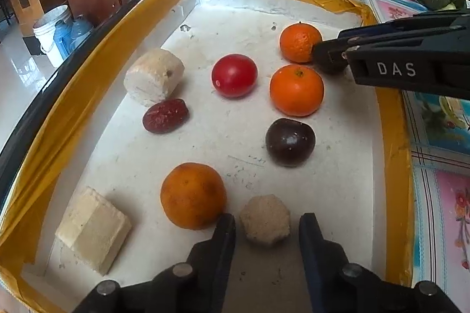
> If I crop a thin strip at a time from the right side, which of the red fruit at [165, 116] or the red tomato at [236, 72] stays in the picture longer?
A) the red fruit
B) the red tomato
A)
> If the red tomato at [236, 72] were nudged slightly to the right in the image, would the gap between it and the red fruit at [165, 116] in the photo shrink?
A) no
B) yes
A)
